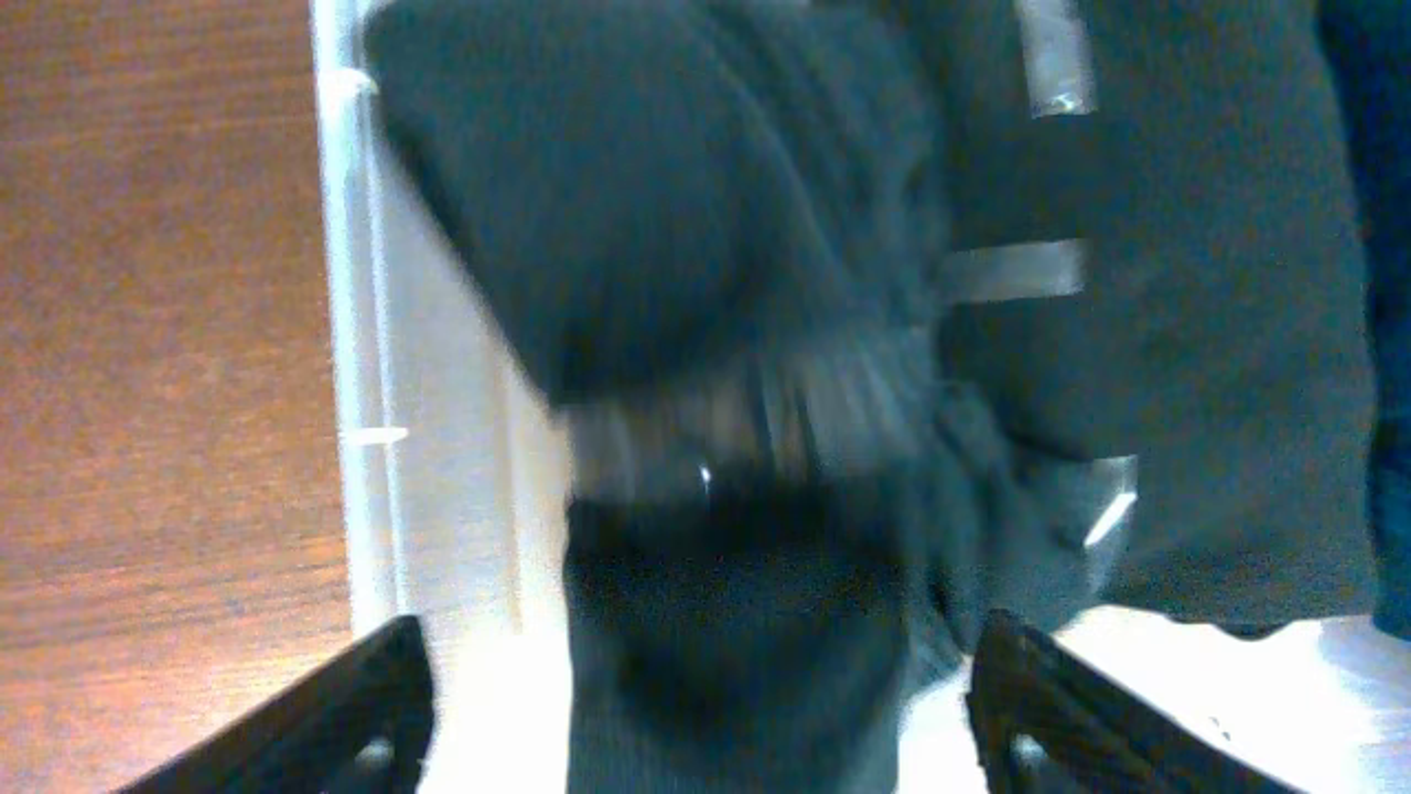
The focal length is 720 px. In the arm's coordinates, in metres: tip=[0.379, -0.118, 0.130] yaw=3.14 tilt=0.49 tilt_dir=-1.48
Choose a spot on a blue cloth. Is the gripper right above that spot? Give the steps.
Blue cloth: at (1374, 98)
Where the gripper would land: (726, 518)
Offset right in the picture ≈ 0.164 m
Offset up in the picture ≈ 0.114 m
Picture right, in the arm's axes = (cos(yaw), sin(yaw)) = (cos(3.14), sin(3.14)) = (-1.000, 0.002)
Picture up, in the arm's axes = (-sin(yaw), cos(yaw)) = (-0.002, -1.000)
Move = offset right × picture right + offset up × picture up = 0.164 × (-1.000, 0.002) + 0.114 × (-0.002, -1.000) = (-0.164, -0.114) m
New position = tip + move = (0.379, -0.118) + (-0.164, -0.114) = (0.215, -0.232) m
Distance to move = √((-0.164)² + (-0.114)²) = 0.200 m
Lined up (within 0.02 m)? 0.200 ≥ 0.02, so no
